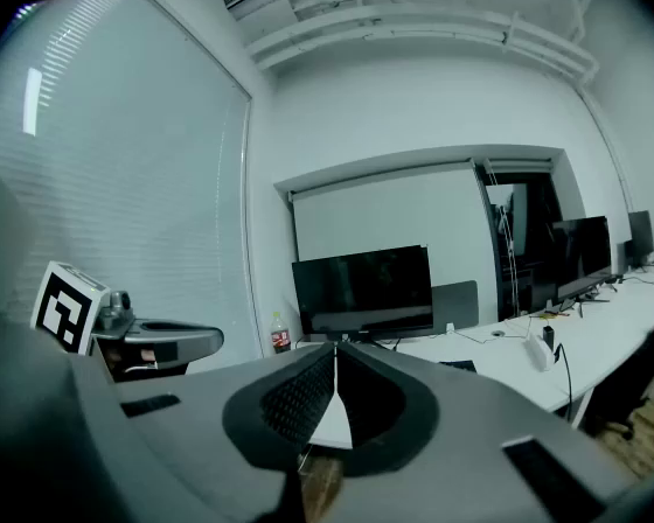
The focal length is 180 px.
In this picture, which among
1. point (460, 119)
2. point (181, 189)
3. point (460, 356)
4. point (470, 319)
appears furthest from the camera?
point (460, 119)

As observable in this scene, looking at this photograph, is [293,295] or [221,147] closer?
[221,147]

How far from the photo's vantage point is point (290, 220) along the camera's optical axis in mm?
1389

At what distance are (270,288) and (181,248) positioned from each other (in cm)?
54.0

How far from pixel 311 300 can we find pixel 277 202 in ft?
2.565

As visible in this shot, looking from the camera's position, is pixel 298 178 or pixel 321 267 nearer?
pixel 321 267

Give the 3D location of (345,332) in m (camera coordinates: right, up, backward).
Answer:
(0.087, -0.348, -0.837)

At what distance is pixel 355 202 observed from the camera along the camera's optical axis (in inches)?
47.07

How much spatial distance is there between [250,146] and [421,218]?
1214 mm

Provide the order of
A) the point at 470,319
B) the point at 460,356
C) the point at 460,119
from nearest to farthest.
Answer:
the point at 460,356 < the point at 470,319 < the point at 460,119

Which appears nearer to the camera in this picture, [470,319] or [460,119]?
[470,319]

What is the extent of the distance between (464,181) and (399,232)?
0.588m

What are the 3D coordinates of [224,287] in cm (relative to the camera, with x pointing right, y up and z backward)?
(-49.0, -12.6, -78.8)

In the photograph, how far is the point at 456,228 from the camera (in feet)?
3.148

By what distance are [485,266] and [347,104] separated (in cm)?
151.0

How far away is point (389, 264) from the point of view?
2.460 feet

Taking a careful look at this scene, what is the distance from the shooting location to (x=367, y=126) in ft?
3.354

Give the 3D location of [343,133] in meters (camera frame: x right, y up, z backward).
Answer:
(0.110, 0.890, -1.074)

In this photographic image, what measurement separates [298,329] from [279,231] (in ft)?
2.323

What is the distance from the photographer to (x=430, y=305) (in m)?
0.691

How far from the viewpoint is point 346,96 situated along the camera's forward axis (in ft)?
3.588

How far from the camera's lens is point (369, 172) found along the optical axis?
3.785ft

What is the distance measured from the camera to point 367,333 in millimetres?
894
